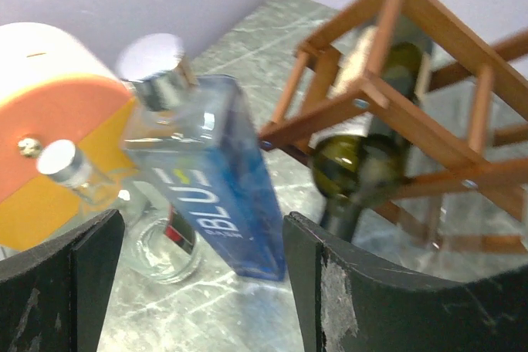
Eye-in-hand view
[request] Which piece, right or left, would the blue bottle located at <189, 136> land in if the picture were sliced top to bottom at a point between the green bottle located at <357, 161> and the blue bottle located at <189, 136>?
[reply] left
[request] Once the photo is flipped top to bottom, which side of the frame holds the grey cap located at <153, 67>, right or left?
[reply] left
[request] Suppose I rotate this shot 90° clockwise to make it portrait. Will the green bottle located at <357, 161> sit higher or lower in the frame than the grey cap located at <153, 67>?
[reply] lower
